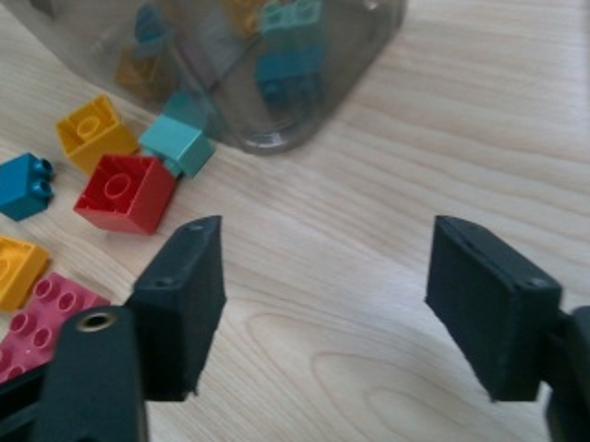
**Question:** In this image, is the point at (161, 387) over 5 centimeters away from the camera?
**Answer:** yes

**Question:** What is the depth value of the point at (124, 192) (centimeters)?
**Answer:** around 17.5 centimeters

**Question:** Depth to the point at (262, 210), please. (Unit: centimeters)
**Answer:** around 17.8 centimeters

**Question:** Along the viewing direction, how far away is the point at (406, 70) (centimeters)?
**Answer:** around 19.8 centimeters

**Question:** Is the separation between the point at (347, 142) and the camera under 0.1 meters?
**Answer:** no

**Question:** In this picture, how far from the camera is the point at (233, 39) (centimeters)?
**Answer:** around 13.5 centimeters

